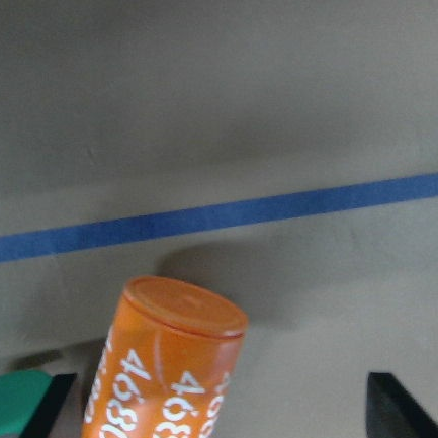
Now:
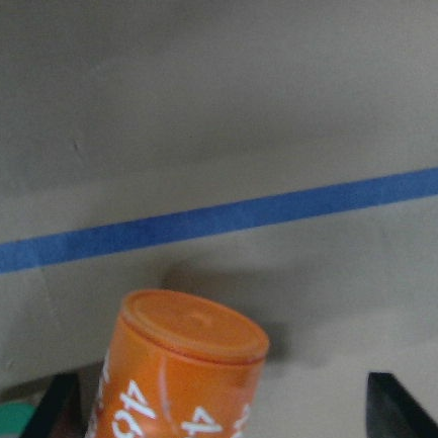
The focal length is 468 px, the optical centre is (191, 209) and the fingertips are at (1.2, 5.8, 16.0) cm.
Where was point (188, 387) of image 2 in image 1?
[179, 355]
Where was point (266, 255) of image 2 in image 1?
[251, 248]
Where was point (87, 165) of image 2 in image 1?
[99, 168]
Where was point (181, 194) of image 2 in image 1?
[179, 195]
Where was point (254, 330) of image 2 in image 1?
[235, 311]
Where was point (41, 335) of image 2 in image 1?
[53, 313]
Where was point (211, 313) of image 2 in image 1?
[200, 296]
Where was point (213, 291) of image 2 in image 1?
[204, 278]
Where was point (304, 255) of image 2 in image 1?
[284, 249]
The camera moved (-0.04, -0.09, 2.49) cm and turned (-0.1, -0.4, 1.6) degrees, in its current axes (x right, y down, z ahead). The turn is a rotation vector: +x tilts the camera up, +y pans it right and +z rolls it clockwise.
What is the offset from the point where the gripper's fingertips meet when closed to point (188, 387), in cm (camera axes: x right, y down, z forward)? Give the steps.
In image 1: (179, 355)
Lens distortion: small
With the camera's turn undone = (179, 355) rotated by (0.1, 0.4, -1.6) degrees = (186, 354)
Parallax in y = 354 - 387 = -33 px
Pixels from centre = 354 - 209 = 145 px
Depth = (focal length * move down - pixels from centre * move ahead) / parallax = (468 * (-0.09) - 145 * 2.49) / (-33) = (-42.12 - 361.05) / (-33) = -403.17 / (-33) = 12.2 cm
Right of the camera = (x - centre x) * depth / focal length = (188 - 191) * 12.2 / 468 = -0.1 cm
Down from the camera = (y - centre y) * depth / focal length = (387 - 209) * 12.2 / 468 = 4.6 cm
Offset = (right, down, depth) - fingertips = (-0.1, 4.6, 12.2) - (1.2, 5.8, 16.0) = (-1.3, -1.2, -3.8) cm
Would the fingertips close on that exact spot? maybe
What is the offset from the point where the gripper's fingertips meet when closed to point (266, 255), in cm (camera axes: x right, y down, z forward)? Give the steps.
In image 1: (251, 248)
Lens distortion: small
With the camera's turn undone = (251, 248) rotated by (0.1, 0.4, -1.6) degrees = (255, 245)
Parallax in x = 255 - 266 = -11 px
Pixels from centre = 255 - 191 = 64 px
Depth = (focal length * move right - pixels from centre * move ahead) / parallax = (468 * (-0.04) - 64 * 2.49) / (-11) = (-18.72 - 159.36) / (-11) = -178.08 / (-11) = 16.2 cm
Right of the camera = (x - centre x) * depth / focal length = (266 - 191) * 16.2 / 468 = 2.6 cm
Down from the camera = (y - centre y) * depth / focal length = (255 - 209) * 16.2 / 468 = 1.6 cm
Offset = (right, down, depth) - fingertips = (2.6, 1.6, 16.2) - (1.2, 5.8, 16.0) = (1.4, -4.2, 0.2) cm
Would the fingertips close on that exact spot? no
